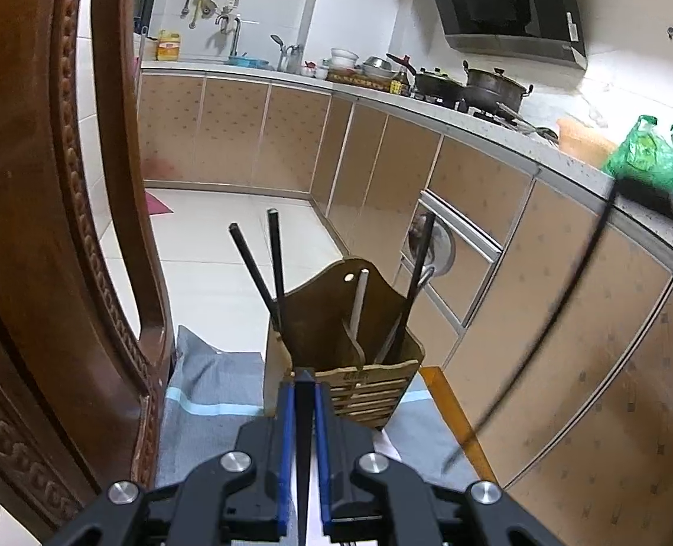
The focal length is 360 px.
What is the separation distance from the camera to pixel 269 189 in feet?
7.361

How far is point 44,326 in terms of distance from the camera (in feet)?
0.430

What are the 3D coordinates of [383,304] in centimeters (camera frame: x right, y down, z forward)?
(4.9, 3.2, 37.5)

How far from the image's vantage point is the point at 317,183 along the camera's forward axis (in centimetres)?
220.3

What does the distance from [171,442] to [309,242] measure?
5.077ft

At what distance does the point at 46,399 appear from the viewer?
120 millimetres

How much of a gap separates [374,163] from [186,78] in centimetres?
120.5

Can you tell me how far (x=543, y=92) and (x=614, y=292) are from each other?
44.03 inches

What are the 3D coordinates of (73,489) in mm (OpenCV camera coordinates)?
(-127, 105, 119)

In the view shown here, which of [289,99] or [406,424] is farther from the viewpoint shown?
[289,99]

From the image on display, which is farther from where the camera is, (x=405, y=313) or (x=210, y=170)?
(x=210, y=170)

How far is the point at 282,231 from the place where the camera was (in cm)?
187.9

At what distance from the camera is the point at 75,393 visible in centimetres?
15.1

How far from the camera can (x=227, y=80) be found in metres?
1.797

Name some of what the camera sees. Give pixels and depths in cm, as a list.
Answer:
- tan wooden slatted utensil holder [350,350]: 34.6 cm

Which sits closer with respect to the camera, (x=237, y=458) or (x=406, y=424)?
(x=237, y=458)

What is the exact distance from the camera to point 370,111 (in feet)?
5.069

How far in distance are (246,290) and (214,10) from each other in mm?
2000
